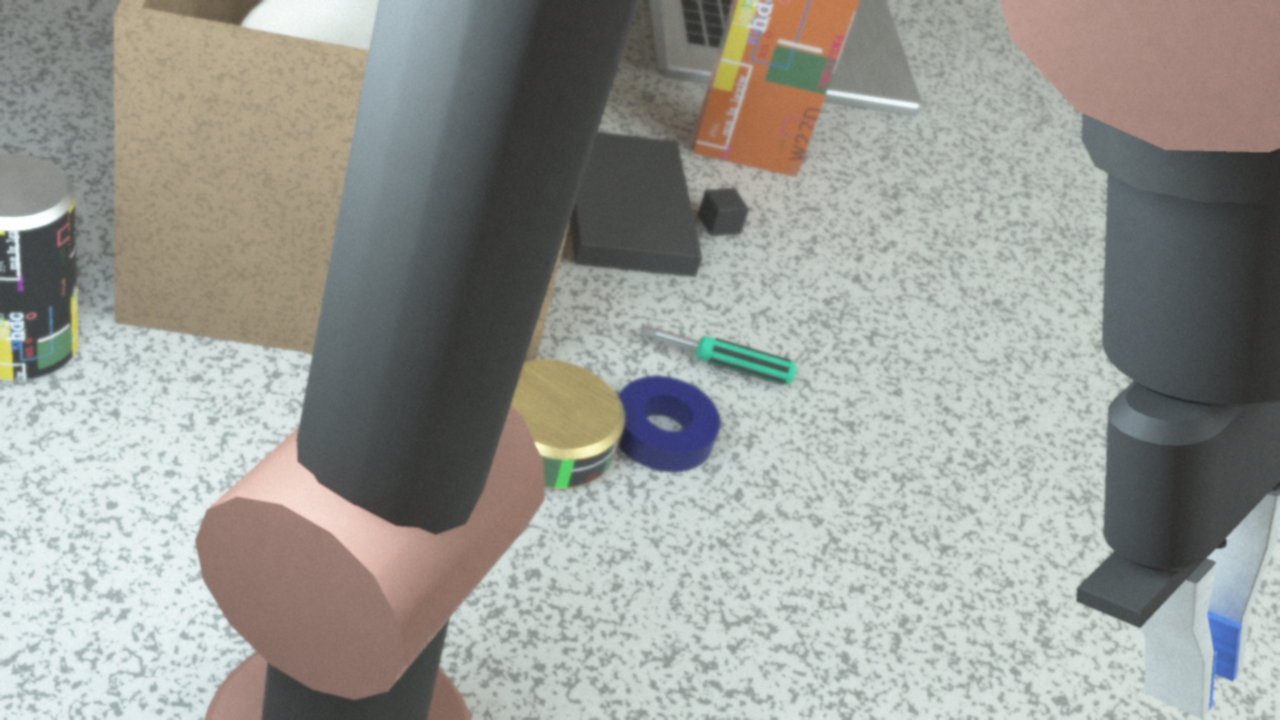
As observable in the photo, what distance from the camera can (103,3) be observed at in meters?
1.222

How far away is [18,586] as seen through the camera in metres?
0.817

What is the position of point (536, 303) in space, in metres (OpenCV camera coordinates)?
(-0.036, -0.020, 0.546)

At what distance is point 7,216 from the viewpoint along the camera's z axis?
2.758 feet

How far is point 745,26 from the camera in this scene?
1.171 m

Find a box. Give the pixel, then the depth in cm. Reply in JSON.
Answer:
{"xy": [635, 208], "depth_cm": 114.4}

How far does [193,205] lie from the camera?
2.990 ft

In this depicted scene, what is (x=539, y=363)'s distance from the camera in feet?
3.208

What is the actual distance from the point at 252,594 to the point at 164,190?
0.358 metres

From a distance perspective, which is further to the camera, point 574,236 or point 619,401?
point 574,236

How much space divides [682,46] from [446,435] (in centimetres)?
83.9

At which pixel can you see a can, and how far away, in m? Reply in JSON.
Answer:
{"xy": [569, 420], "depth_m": 0.947}

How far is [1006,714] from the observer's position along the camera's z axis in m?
0.900

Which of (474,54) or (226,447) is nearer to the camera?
(474,54)

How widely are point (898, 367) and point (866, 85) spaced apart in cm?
35.3

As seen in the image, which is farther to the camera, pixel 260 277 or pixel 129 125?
pixel 260 277

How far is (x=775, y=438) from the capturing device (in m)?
1.027

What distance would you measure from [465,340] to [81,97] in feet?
2.335

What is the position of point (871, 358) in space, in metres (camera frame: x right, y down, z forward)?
(0.164, -0.001, 1.110)
